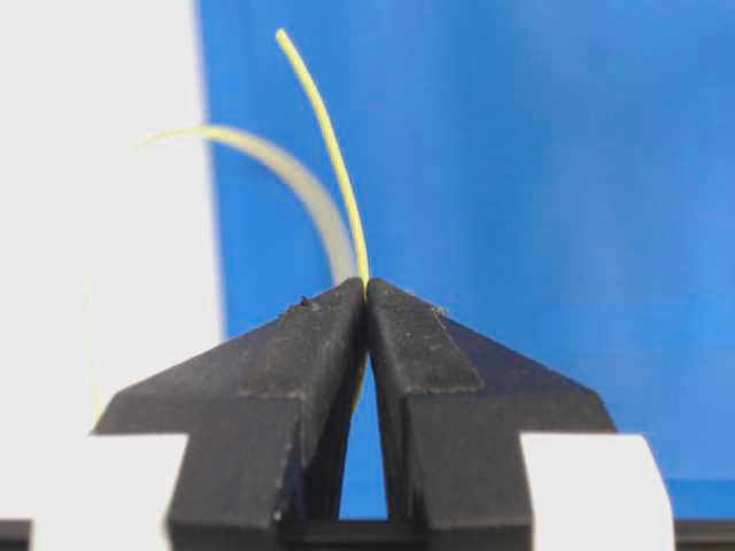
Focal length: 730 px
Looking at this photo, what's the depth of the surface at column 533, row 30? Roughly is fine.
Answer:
roughly 26cm
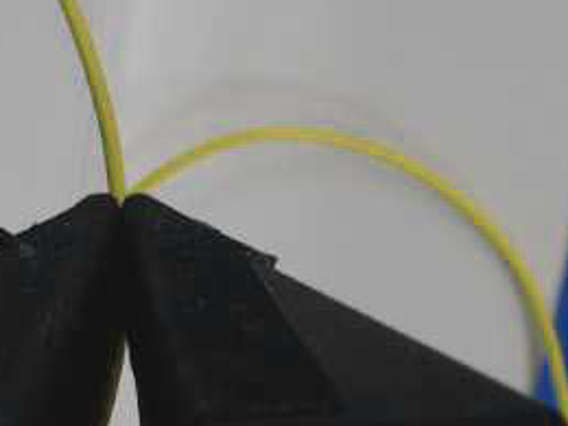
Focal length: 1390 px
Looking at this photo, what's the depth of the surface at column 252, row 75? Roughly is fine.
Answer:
roughly 24cm
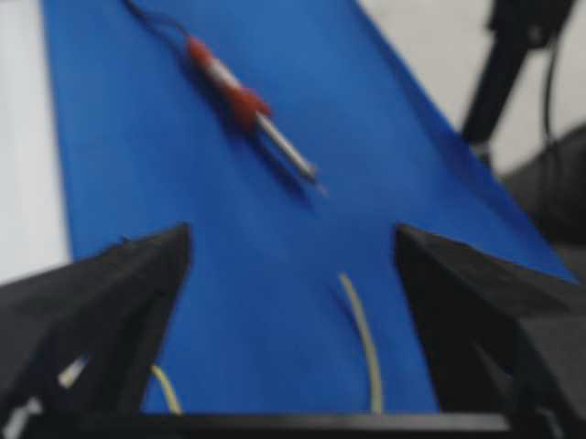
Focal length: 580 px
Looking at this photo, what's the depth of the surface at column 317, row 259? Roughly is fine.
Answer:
roughly 39cm
